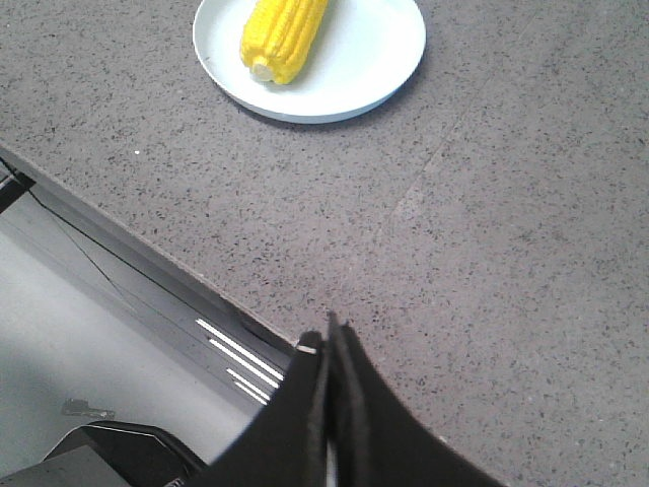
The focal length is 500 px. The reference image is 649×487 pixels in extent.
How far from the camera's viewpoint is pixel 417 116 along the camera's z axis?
0.39 m

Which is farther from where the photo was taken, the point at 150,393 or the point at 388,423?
the point at 150,393

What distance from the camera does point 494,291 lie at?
31.8 centimetres

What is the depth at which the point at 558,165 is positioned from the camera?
0.37 m

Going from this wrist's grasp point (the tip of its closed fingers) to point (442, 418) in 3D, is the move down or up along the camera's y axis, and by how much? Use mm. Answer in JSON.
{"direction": "down", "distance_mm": 73}

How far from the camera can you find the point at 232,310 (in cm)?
32.3

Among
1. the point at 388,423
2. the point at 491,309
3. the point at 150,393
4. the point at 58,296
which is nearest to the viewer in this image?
the point at 388,423

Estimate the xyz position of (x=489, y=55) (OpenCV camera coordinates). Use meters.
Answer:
(0.140, -0.147, 0.420)

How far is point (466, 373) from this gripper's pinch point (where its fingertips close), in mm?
202

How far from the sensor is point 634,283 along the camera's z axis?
0.32 meters

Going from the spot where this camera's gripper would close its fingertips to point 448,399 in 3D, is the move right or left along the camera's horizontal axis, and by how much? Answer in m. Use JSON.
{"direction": "right", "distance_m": 0.070}

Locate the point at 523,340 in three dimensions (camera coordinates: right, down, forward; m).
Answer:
(0.122, 0.066, 0.304)

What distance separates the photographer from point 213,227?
334 mm

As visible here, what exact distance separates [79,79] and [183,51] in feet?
0.27

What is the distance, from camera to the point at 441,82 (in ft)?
1.32

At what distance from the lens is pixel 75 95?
0.39 metres

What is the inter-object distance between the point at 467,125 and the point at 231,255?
8.05 inches

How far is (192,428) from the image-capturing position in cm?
108.0

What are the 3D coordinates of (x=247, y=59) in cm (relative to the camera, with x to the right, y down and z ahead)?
(-5.4, -12.7, 36.9)

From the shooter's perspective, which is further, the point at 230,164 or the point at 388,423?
the point at 230,164

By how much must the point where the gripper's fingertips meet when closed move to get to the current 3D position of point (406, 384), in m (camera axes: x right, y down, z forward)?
(0.046, 0.056, 0.173)

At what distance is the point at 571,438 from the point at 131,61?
0.40 m

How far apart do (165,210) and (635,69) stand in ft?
1.29

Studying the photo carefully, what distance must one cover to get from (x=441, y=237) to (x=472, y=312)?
2.12 inches

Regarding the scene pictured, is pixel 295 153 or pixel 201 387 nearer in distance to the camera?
pixel 295 153

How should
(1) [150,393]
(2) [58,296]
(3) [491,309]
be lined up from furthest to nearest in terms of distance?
(2) [58,296] → (1) [150,393] → (3) [491,309]

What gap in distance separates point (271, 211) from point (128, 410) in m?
0.94
